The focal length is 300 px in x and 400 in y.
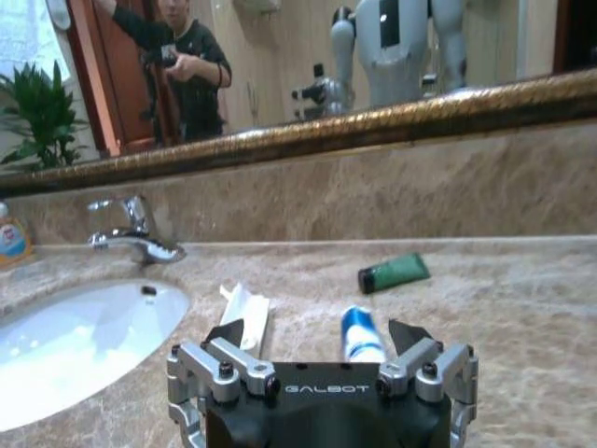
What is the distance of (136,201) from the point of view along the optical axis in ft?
2.07

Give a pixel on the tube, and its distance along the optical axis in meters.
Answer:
(360, 334), 0.293 meters

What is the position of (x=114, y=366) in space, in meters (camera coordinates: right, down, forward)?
(-0.259, 0.142, 0.418)

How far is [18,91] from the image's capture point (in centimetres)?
107.0

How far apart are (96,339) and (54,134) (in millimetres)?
936

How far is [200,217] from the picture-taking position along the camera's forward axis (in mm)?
698

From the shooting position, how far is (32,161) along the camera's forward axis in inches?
43.24

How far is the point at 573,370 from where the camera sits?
0.879 ft

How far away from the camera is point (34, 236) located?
0.97m

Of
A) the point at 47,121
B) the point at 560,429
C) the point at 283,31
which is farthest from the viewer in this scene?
the point at 283,31

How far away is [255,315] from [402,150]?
0.32 m

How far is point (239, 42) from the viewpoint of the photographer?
8.030ft

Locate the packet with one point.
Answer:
(244, 313)

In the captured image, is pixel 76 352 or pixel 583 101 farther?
pixel 76 352

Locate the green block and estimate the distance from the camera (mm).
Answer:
(393, 273), 423 mm

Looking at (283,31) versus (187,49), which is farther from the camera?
(283,31)

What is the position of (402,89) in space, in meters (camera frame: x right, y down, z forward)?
(0.422, -0.438, 1.260)

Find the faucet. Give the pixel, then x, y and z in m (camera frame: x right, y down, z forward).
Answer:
[135,234], at (-0.342, 0.008, 0.627)

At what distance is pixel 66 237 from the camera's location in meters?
0.91

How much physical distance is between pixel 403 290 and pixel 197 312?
30.3 centimetres

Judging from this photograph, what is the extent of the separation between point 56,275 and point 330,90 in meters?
1.05
